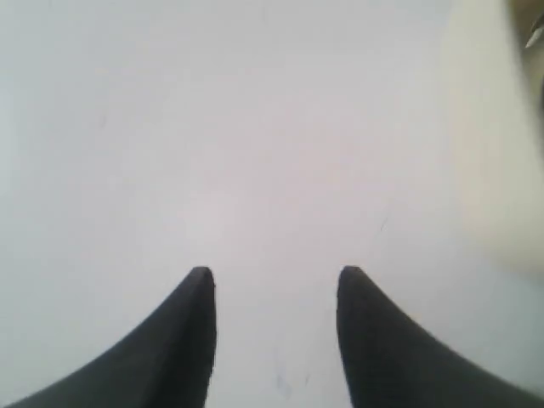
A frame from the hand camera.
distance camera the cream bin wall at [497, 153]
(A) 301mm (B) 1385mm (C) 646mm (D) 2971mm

A

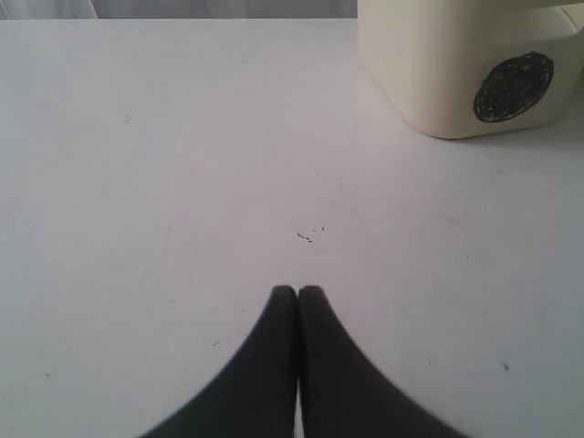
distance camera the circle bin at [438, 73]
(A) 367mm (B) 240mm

A

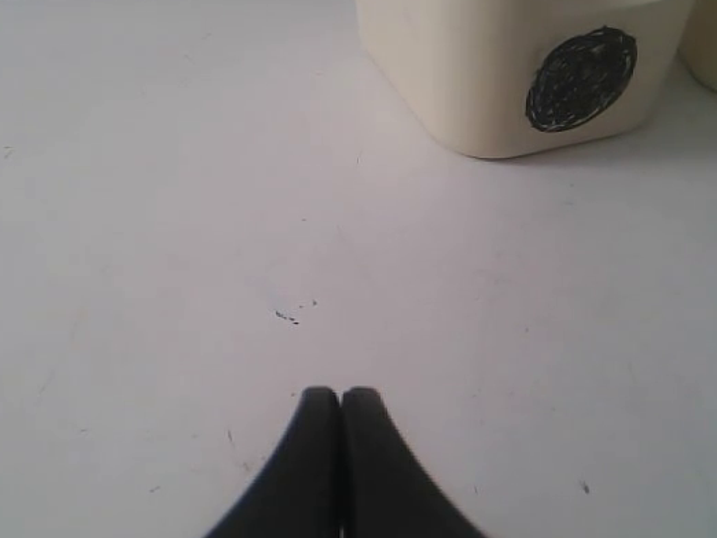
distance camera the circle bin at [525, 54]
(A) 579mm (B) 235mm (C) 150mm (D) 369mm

D

